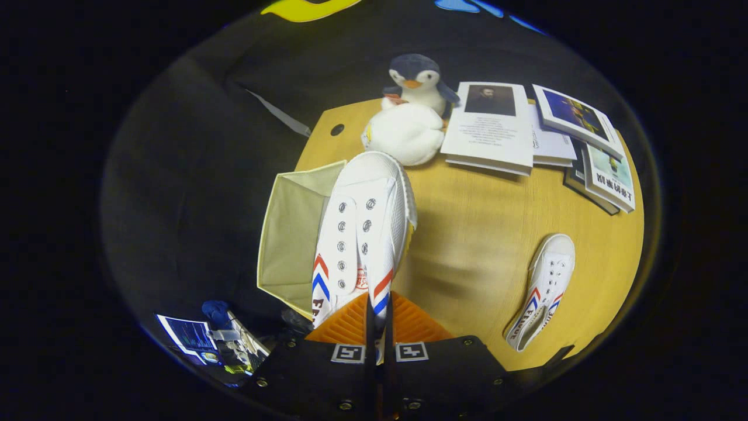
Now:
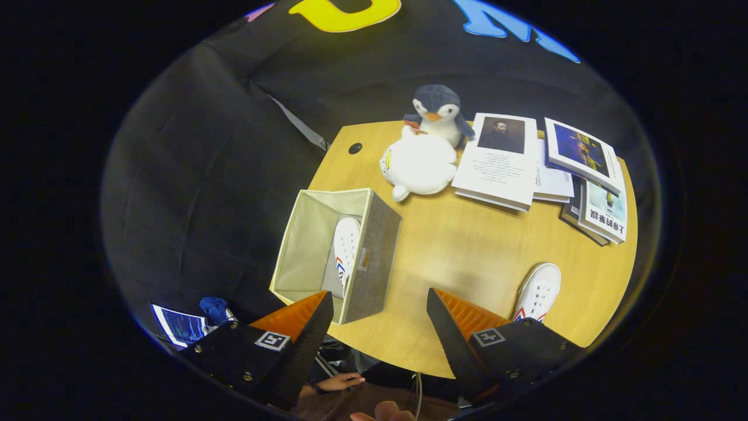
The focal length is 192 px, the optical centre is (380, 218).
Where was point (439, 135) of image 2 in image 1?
[421, 103]
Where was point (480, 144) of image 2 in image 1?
[467, 109]
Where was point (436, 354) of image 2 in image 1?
hidden
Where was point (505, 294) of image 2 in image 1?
[515, 273]
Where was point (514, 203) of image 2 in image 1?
[514, 166]
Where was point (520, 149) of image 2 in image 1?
[511, 112]
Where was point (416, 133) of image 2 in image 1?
[397, 103]
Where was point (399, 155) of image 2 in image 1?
[380, 125]
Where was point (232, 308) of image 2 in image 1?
[234, 309]
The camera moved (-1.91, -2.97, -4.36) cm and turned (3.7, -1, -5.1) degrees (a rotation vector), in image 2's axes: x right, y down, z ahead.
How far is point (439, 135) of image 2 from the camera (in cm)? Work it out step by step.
Same point in image 1: (421, 103)
Lens distortion: too large to triangulate
Depth ≈ 39.8 cm
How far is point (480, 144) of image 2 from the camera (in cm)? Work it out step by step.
Same point in image 1: (467, 109)
Lens distortion: too large to triangulate
Depth ≈ 37.1 cm
